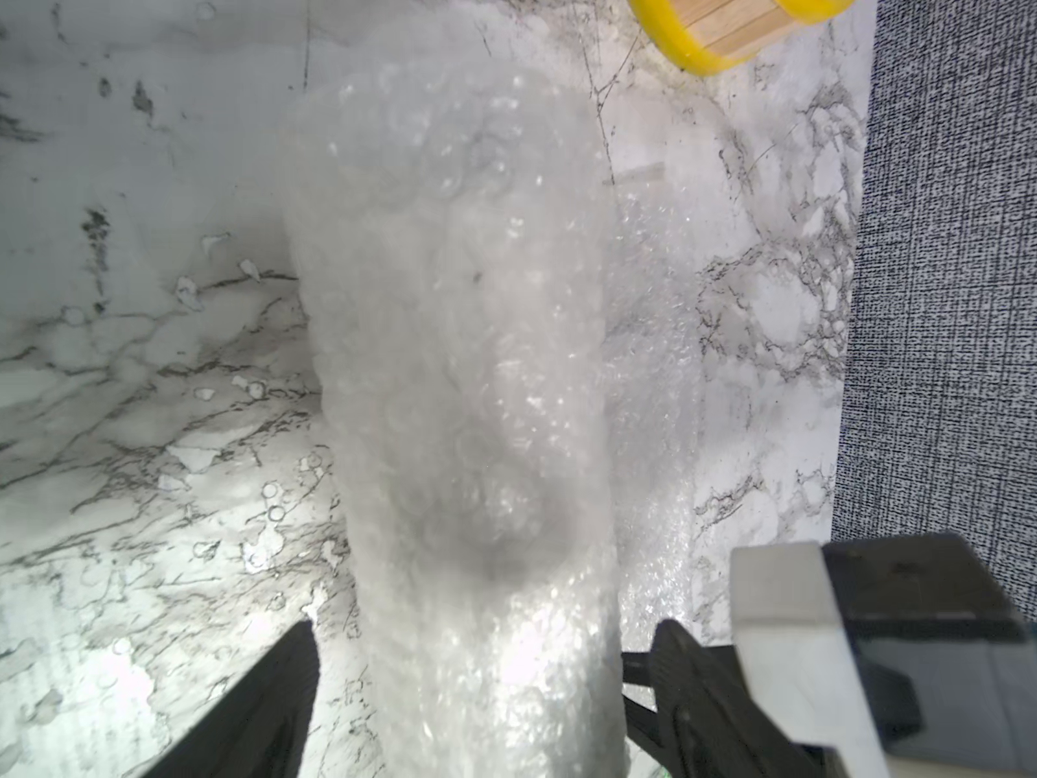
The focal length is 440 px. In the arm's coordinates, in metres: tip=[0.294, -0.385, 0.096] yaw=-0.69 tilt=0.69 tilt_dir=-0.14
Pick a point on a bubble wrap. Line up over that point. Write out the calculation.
Bubble wrap: pixel (503, 622)
Where the gripper would land: (445, 613)
Offset right in the picture ≈ 0.012 m
Offset up in the picture ≈ -0.003 m
Picture right, in the arm's axes = (cos(yaw), sin(yaw)) = (cos(-0.69), sin(-0.69)) = (0.771, -0.637)
Picture up, in the arm's axes = (-sin(yaw), cos(yaw)) = (0.637, 0.771)
Move = offset right × picture right + offset up × picture up = 0.012 × (0.771, -0.637) + (-0.003) × (0.637, 0.771) = (0.007, -0.010) m
Goal = tip + move = (0.294, -0.385) + (0.007, -0.010) = (0.301, -0.395) m
Distance to move = √(0.007² + (-0.010)²) = 0.012 m
Lined up to begin with (within 0.02 m)? 0.012 < 0.02, so yes
